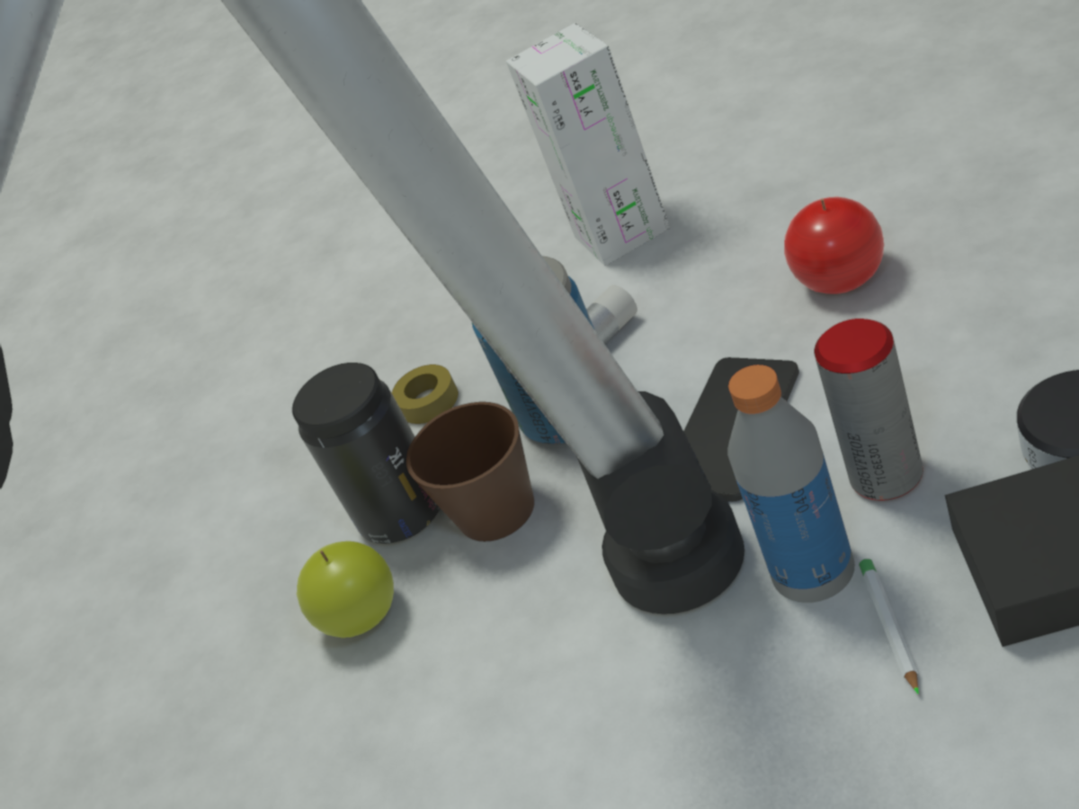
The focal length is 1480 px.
Hey, how wide's the jar located at (363,450) in centimeters? Leave out the unit.
Answer:
8
The jar located at (363,450) is how far from the bottle located at (788,491) in centimeters? Leave out the unit.
Answer:
34
Estimate depth: the can located at (869,408). Use centimeters. Leave out the unit.
Answer:
99
Where along the depth axis is the bottle, counting from the camera in centimeters? Leave out the unit.
Answer:
94
